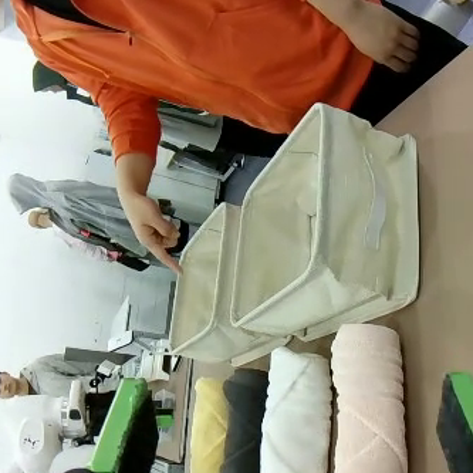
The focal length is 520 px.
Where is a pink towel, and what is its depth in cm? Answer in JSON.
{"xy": [367, 364], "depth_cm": 51.9}
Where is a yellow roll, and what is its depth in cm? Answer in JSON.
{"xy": [209, 421], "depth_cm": 93.5}
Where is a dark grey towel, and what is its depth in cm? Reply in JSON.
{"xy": [246, 387], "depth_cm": 77.7}
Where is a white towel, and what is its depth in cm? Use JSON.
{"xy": [297, 411], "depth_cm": 62.5}
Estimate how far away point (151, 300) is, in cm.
463.3
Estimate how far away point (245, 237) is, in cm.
77.9
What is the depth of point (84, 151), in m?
5.004
